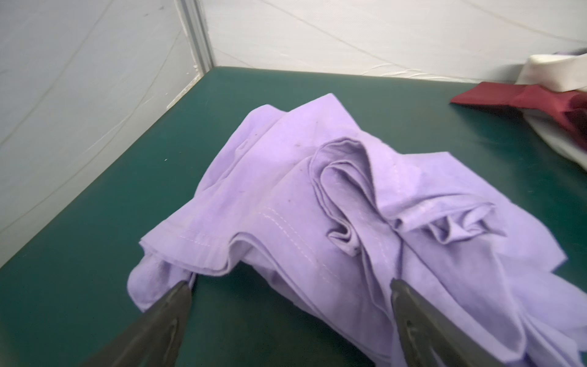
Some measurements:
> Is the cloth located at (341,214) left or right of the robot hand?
Right
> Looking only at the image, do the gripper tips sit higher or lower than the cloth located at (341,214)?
Lower
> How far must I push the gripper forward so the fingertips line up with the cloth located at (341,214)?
0.05 m
